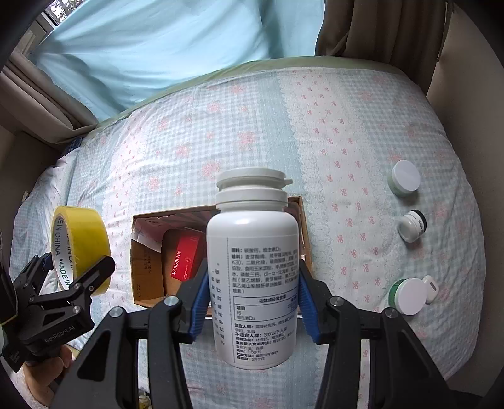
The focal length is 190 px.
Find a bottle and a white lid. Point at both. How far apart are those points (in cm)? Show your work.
Bottle: pixel (252, 239), depth ≈ 8.0 cm
White lid: pixel (405, 172), depth ≈ 29.3 cm
Difference across the image ≈ 32.1 cm
Depth difference = 29.3 − 8.0 = 21.3 cm
Distance = √(difference across the image² + depth difference²) = √(32.1² + 21.3²) = 38.5 cm
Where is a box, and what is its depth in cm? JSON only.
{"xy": [149, 227], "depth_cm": 36.1}
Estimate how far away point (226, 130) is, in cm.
44.7
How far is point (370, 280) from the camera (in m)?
0.305
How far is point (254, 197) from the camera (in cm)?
8.6
